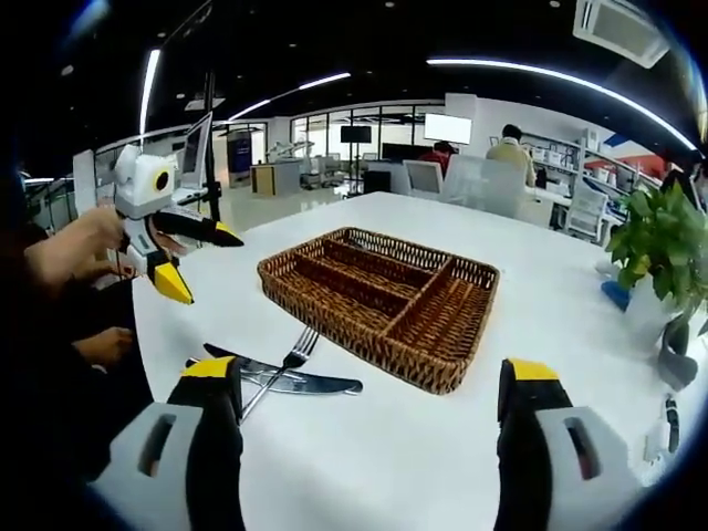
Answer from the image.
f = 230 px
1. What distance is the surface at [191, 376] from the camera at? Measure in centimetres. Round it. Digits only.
7
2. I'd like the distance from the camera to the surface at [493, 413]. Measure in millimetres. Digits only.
184
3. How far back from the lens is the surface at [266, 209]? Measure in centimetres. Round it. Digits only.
372
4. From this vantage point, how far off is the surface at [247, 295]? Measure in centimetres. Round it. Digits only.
37
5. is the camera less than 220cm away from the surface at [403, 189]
No
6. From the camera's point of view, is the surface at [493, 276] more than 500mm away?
No
